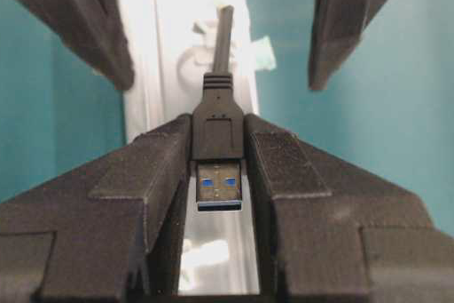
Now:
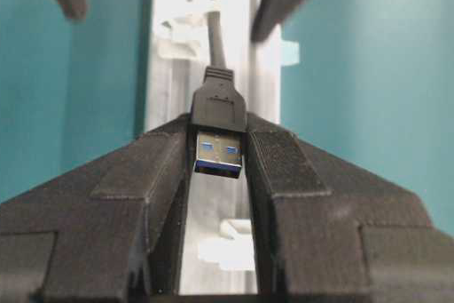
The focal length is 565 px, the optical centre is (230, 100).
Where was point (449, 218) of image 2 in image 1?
out of view
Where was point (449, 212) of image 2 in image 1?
out of view
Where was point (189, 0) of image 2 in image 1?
hidden
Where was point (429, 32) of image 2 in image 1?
[440, 196]
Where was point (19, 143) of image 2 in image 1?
out of view
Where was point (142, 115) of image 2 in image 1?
out of view
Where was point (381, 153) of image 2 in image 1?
out of view
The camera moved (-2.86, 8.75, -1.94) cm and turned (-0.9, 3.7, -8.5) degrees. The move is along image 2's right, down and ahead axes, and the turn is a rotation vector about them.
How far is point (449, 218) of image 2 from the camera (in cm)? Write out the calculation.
In image 1: out of view, so can't triangulate
Depth by eye: about 26.6 cm
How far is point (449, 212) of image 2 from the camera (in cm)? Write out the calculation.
In image 1: out of view, so can't triangulate
Depth by eye: about 26.7 cm
